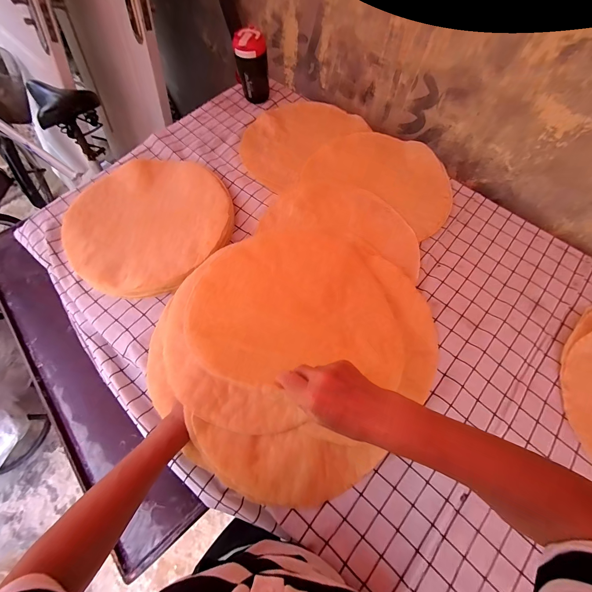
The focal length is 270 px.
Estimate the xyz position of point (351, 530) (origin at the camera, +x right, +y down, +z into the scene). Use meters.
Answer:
(0.085, 0.355, 0.410)

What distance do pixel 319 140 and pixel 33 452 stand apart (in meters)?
1.645

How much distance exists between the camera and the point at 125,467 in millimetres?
360

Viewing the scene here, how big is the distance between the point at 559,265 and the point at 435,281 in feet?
0.911

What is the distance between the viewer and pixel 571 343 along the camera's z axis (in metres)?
0.518

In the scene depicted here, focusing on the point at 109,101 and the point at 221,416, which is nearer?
the point at 221,416

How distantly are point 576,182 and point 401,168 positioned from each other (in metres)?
0.379

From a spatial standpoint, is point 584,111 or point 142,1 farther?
point 142,1

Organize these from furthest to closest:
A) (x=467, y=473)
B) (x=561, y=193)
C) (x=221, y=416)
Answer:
(x=561, y=193)
(x=221, y=416)
(x=467, y=473)

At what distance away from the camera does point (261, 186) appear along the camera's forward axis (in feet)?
2.201

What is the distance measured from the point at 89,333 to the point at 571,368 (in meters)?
0.940

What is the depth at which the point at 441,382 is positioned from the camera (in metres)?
0.493

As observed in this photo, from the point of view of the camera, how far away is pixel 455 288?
568mm

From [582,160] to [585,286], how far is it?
27.1 cm

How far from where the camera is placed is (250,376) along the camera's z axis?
0.449 metres

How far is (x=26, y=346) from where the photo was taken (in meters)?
0.570

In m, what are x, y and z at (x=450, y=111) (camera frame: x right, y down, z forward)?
(0.395, -0.471, 0.691)

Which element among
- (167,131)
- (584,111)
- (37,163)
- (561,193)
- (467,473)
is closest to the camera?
(467,473)

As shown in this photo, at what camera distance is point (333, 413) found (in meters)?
0.274

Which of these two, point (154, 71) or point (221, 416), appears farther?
point (154, 71)

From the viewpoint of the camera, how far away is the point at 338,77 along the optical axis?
33.04 inches

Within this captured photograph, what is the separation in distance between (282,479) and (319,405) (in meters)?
0.225

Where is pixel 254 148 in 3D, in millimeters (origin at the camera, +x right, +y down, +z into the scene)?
(-109, -393, 721)
